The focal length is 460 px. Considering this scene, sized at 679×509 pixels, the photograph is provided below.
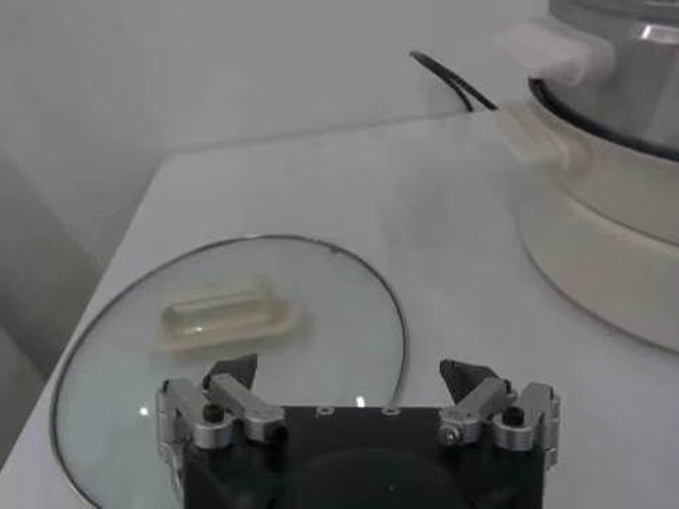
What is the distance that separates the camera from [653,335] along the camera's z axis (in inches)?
12.76

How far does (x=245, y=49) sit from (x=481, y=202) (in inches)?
14.22

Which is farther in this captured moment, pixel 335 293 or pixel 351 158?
pixel 351 158

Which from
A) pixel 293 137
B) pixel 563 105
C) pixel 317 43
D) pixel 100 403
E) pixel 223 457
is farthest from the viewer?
pixel 293 137

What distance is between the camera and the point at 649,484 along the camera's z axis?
0.268 meters

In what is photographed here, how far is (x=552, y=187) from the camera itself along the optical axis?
349 mm

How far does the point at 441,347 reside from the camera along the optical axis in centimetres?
35.8

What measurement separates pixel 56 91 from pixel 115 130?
0.281 feet

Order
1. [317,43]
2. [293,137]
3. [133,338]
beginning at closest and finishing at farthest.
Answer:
[133,338], [317,43], [293,137]

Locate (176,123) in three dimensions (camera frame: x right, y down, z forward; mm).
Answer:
(-234, -187, 644)

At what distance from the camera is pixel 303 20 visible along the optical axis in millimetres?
573

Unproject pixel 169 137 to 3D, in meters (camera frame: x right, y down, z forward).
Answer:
(-0.249, -0.171, 0.657)

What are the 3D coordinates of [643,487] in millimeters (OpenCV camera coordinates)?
(177, 136, 267)

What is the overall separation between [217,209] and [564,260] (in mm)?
378

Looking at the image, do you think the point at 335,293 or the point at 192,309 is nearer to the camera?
the point at 192,309

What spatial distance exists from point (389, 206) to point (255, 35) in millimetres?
290

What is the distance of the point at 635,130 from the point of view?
0.877 ft

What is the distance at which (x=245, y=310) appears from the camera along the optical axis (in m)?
0.345

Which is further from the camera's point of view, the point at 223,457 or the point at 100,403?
the point at 100,403

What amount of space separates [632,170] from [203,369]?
0.327 meters

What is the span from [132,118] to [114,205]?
0.158 meters

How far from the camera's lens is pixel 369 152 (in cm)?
60.8

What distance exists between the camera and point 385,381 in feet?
1.100
